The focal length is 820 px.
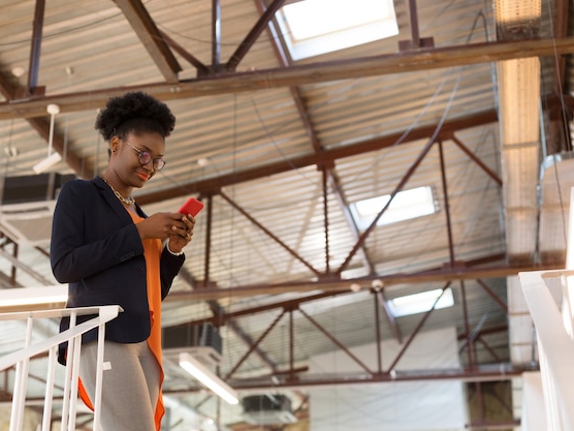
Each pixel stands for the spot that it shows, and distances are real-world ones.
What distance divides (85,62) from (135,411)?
5812mm

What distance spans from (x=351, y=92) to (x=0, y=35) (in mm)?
3728

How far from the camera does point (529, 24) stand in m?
5.49

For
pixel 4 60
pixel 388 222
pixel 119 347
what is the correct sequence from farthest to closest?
pixel 388 222 > pixel 4 60 > pixel 119 347

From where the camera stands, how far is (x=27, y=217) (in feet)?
21.5

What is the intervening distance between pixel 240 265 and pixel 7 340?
11.0 ft

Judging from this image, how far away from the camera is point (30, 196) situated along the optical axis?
6447 millimetres

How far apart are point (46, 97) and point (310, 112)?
3.60 m

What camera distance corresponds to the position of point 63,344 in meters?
2.08

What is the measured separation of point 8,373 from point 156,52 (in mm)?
8632

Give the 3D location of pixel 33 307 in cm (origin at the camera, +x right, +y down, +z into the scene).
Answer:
(-140, 51, 453)

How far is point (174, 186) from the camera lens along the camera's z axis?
31.4 ft

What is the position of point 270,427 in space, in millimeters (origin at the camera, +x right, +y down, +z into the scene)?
(-346, 4583, 17718)

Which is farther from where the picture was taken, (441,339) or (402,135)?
(441,339)

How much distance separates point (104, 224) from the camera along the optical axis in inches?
82.0

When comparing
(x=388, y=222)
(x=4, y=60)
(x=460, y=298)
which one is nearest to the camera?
(x=4, y=60)

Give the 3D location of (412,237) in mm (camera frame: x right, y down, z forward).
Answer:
(1851, 320, 12080)

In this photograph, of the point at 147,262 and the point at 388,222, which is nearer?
the point at 147,262

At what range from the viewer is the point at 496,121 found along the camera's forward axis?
9855 mm

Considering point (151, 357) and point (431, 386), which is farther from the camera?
point (431, 386)

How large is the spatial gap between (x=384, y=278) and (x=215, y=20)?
3946 millimetres

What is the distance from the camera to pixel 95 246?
198cm

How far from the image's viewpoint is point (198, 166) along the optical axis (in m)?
9.40
